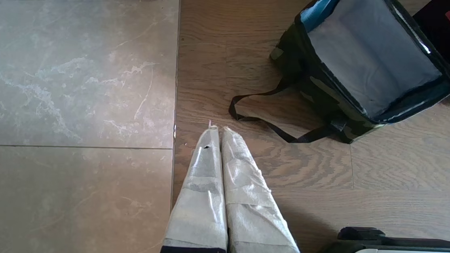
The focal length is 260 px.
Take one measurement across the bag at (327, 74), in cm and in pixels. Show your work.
Actual size ≈ 26.8 cm
Endpoints: (290, 26), (372, 131)
Size in pixels = sqrt((372 - 290)^2 + (131 - 26)^2) = 133 px
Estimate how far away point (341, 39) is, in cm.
68.0
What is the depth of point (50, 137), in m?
0.680
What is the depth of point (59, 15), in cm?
75.0
